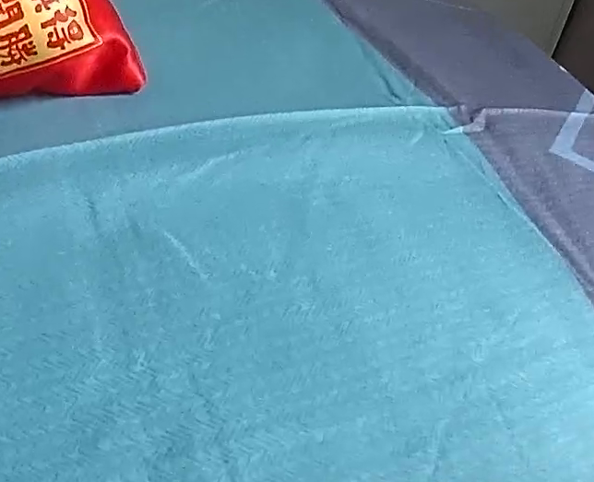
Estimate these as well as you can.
Query: Measure the surface at (508, 384) to the surface at (423, 158), straight line.
Result: Close to 0.104 metres.
Query: Measure the surface at (570, 338) to the surface at (551, 146), straight line.
Result: Close to 0.124 metres.
Query: Measure the surface at (20, 136) to the surface at (21, 109), straight line.
Result: Close to 0.022 metres.
